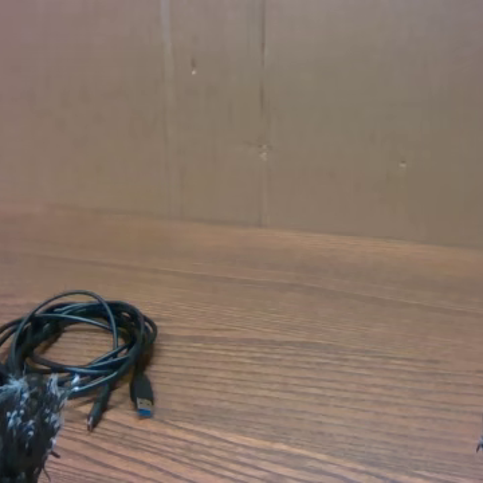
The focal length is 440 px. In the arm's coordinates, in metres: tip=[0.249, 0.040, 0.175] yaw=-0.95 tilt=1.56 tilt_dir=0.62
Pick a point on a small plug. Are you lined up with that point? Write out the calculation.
Small plug: at (140, 384)
Where the gripper would land if lowered vertically: below the picture
Gap right in the picture ≈ -0.107 m
Gap up in the picture ≈ 0.192 m
Picture right, in the arm's axes = (cos(yaw), sin(yaw)) = (cos(-0.95), sin(-0.95)) = (0.582, -0.813)
Picture up, in the arm's axes = (-sin(yaw), cos(yaw)) = (0.813, 0.582)
Move = gap right · picture right + gap up · picture up = -0.107 · (0.582, -0.813) + 0.192 · (0.813, 0.582) = (0.094, 0.199) m
New position = tip + move = (0.249, 0.040) + (0.094, 0.199) = (0.343, 0.239) m
Distance to move = √(0.094² + 0.199²) = 0.220 m
Lined up (within 0.02 m)? 0.220 ≥ 0.02, so no
